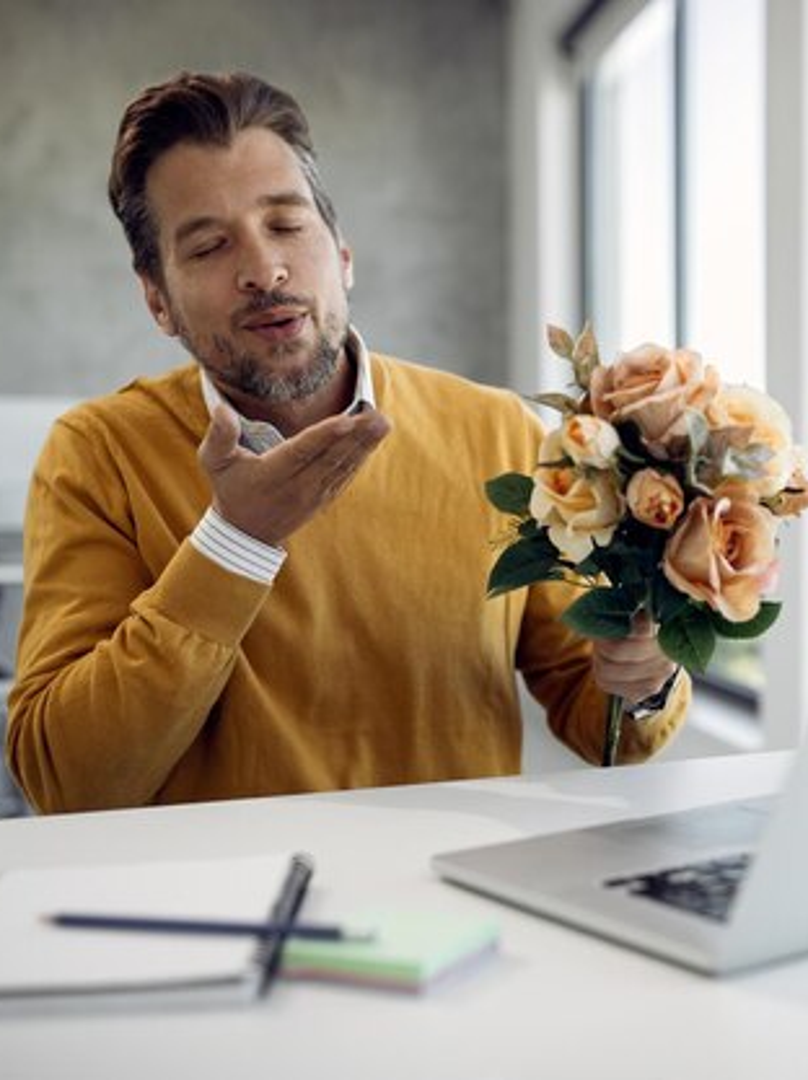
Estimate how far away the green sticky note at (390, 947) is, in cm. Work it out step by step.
Edge pixels: (283, 950), (494, 948)
Real size parallel to the image plane ≈ 10.1 cm
Apparent size = √((494 − 283)² + (950 − 948)²) = 211 px
Focal length ≈ 1290 px
Depth = focal length × real size / apparent size = 1290 × 10.1 / 211 = 61.7 cm
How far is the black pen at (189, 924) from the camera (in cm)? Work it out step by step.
Edge pixels: (46, 920), (366, 932)
Real size parallel to the image plane ≈ 15.7 cm
Apparent size = √((366 − 46)² + (932 − 920)²) = 320 px
Depth = focal length × real size / apparent size = 1290 × 15.7 / 320 = 63.3 cm
